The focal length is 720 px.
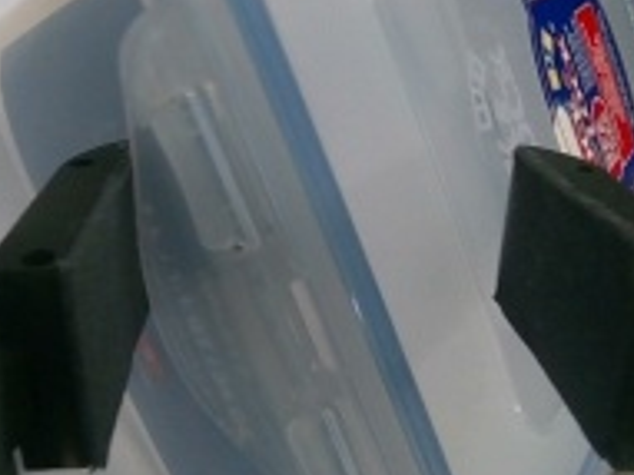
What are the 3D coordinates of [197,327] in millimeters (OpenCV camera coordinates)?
(-17, 13, 102)

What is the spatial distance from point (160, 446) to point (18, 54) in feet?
0.259

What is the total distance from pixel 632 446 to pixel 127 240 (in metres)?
0.066

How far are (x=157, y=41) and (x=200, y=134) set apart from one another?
1.3cm

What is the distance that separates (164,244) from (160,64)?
0.025 metres

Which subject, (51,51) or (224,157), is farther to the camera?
(51,51)

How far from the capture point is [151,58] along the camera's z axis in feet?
0.295

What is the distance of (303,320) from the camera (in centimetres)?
9.3

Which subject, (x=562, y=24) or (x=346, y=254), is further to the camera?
(x=562, y=24)

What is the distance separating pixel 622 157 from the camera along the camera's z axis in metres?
0.198

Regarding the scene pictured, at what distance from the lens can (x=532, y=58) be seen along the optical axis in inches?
6.66

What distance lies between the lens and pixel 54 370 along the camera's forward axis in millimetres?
76

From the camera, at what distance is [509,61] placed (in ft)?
0.529

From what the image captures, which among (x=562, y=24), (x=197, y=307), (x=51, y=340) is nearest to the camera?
(x=51, y=340)

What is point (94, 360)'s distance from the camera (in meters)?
0.079

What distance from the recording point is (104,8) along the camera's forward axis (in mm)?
98

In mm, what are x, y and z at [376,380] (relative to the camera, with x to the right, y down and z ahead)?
(7, 18, 92)

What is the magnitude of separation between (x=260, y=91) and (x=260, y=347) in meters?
0.034

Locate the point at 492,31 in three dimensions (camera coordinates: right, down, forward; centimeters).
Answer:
(3.8, -4.4, 15.6)

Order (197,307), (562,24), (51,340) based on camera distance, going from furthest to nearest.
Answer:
(562,24) → (197,307) → (51,340)

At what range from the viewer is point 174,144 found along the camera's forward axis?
9.2cm

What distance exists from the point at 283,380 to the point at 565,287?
0.126 ft

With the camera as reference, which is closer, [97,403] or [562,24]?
[97,403]
